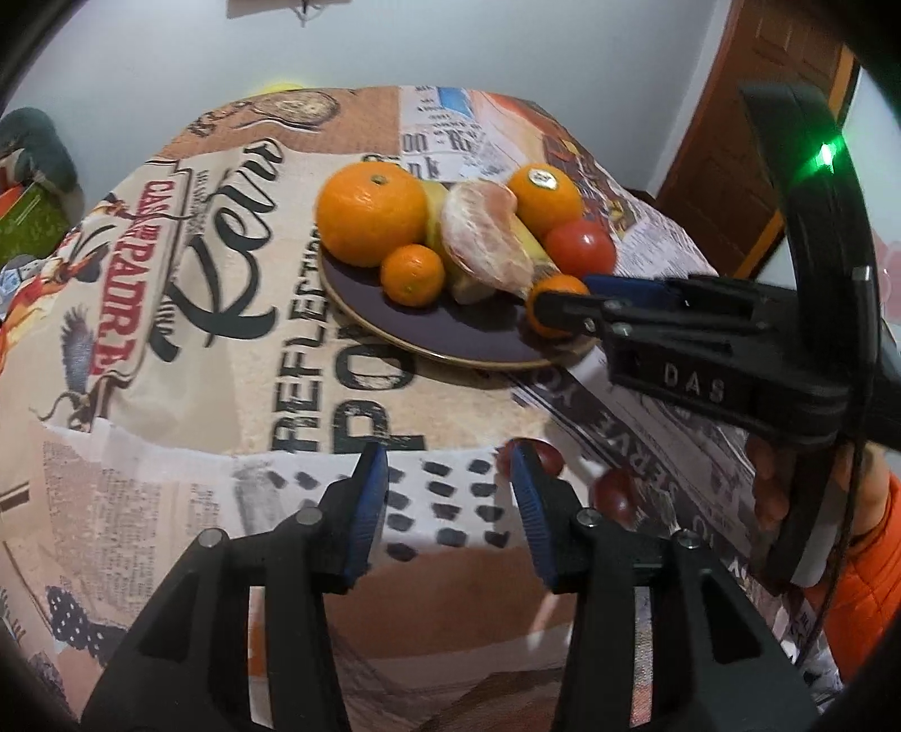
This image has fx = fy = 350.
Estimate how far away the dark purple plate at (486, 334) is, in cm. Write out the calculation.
Actual span: about 13.7 cm
Edge pixels: (327, 292), (582, 353)
Apparent span = sqrt((582 - 327)^2 + (353 - 292)^2) = 262 px
Distance from the camera = focal length * actual span / apparent span = 350 * 13.7 / 262 = 18.3 cm
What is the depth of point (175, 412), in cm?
13.2
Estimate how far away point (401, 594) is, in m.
0.106
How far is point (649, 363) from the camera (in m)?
0.089
